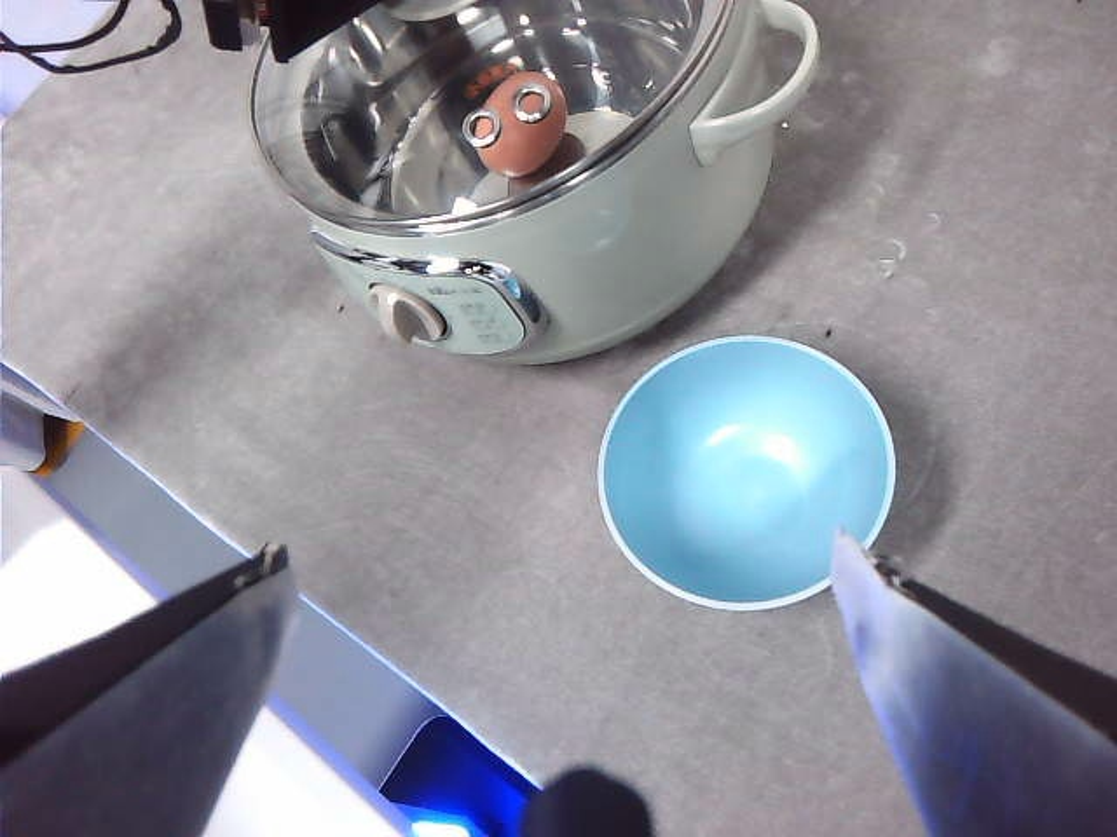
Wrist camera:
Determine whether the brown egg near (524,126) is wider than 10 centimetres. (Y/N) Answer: N
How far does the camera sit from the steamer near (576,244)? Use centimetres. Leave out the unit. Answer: 33.2
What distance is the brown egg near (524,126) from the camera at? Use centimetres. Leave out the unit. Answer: 40.0
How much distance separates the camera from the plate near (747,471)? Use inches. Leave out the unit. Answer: 14.7
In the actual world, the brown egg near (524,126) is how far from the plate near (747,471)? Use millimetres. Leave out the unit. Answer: 206
